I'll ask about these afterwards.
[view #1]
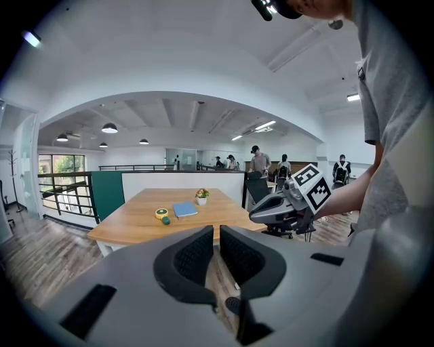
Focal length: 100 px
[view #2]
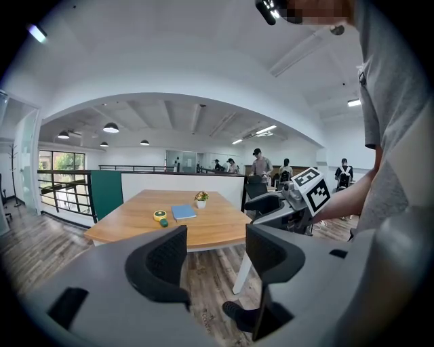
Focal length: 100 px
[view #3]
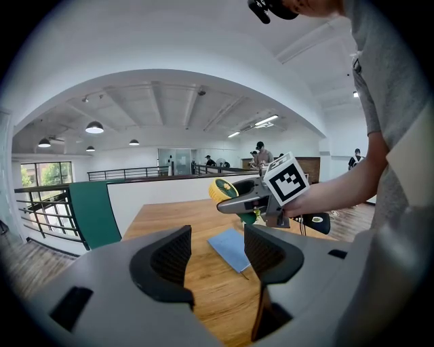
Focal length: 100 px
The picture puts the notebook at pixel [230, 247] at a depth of 0.38 meters.
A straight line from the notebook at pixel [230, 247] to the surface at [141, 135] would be 6.75 meters long.
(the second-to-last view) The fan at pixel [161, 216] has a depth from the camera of 0.55 meters.
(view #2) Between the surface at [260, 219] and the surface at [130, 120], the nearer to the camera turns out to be the surface at [260, 219].
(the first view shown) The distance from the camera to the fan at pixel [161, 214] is 0.56 meters.
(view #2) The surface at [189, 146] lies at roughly 6.32 meters from the camera.
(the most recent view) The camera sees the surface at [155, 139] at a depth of 5.22 meters.
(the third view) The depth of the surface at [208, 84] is 1.10 meters.
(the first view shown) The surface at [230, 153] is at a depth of 7.08 meters.
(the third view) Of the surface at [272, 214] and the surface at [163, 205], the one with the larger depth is the surface at [163, 205].
